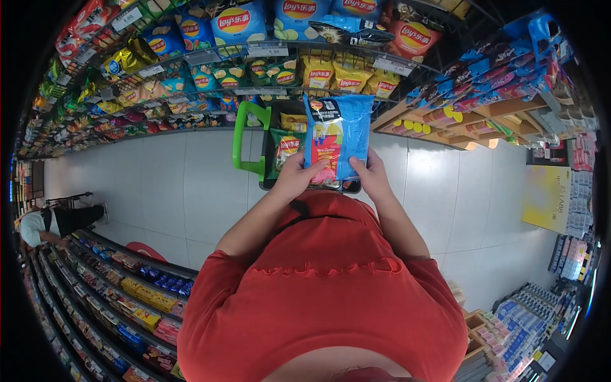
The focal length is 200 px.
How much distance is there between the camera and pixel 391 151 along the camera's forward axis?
4.525 feet

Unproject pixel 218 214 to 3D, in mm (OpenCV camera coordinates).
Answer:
(-712, 156, 1401)

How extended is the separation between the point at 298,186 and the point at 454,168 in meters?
1.65

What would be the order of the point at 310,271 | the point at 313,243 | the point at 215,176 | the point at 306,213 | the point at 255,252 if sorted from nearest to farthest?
the point at 310,271 < the point at 313,243 < the point at 255,252 < the point at 306,213 < the point at 215,176

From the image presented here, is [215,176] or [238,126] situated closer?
[238,126]

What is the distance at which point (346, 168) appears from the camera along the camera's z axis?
410mm

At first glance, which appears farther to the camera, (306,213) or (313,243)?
(306,213)

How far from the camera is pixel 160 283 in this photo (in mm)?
1084

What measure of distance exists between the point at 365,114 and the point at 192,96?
0.72 m

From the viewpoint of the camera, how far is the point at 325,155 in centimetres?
38.1

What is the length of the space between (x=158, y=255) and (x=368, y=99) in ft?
6.54

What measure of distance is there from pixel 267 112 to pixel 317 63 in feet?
0.93

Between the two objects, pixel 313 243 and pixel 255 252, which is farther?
pixel 255 252

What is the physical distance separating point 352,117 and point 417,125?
0.98 m

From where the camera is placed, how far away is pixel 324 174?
411mm

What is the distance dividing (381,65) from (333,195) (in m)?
0.35

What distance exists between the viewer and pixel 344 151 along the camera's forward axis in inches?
14.77

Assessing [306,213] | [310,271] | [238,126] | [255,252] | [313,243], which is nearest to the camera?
[310,271]

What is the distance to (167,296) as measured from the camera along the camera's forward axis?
101.3cm

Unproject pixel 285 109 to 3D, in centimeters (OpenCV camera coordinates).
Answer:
(-11.0, -38.4, 82.1)

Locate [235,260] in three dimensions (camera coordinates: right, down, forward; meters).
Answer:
(-0.140, 0.123, 0.336)

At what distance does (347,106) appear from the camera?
337mm

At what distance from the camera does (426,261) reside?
0.35 metres
